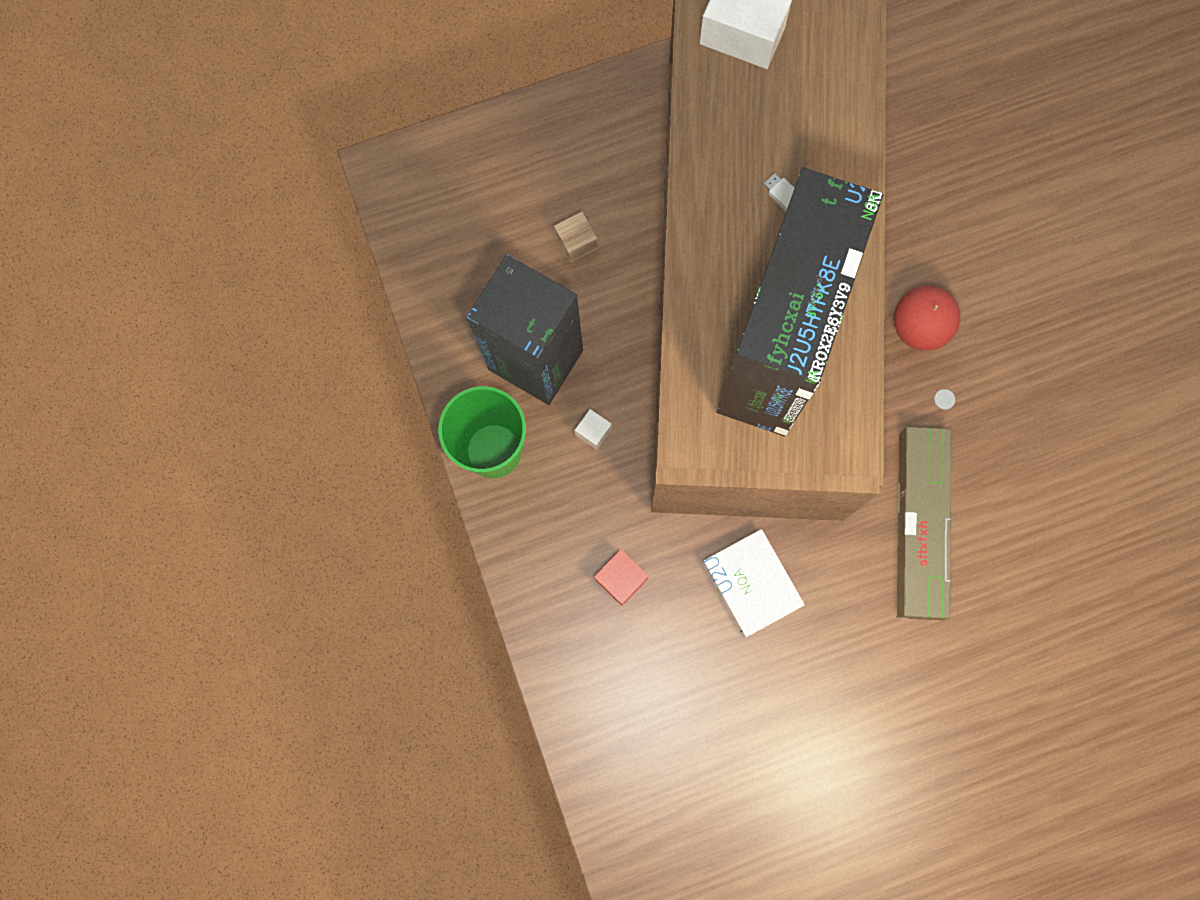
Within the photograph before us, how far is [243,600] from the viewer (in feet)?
7.092

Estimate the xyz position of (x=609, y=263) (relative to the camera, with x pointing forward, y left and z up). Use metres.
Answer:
(1.363, -0.010, 0.198)

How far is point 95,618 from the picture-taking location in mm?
2160

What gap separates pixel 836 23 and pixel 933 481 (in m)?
0.452

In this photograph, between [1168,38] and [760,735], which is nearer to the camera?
[760,735]

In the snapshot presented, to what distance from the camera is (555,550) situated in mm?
1308

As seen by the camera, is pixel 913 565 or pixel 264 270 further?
pixel 264 270

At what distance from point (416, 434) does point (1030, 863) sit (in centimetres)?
128.4

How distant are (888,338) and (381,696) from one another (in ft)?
3.789

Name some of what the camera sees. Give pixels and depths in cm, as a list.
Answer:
- coin (944, 399): 132.8 cm

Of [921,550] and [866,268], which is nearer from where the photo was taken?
[866,268]

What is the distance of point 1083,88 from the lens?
1390mm

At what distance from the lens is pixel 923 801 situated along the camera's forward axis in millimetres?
1257

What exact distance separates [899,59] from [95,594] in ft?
5.108

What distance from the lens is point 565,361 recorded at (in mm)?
1282

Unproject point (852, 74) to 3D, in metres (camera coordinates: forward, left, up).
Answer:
(1.199, -0.236, 0.351)

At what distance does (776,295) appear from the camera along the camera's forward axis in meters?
0.948

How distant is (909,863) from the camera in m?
1.246
